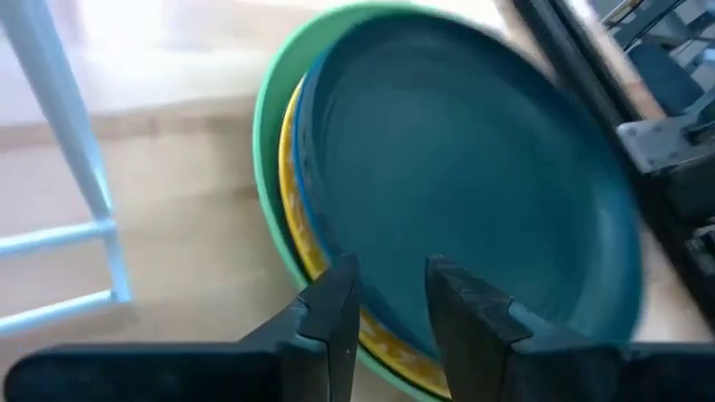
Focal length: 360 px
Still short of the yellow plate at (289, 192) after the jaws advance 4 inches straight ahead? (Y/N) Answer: N.
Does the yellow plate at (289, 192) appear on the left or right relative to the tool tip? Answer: Left.
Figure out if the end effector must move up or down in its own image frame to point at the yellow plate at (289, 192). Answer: Up.
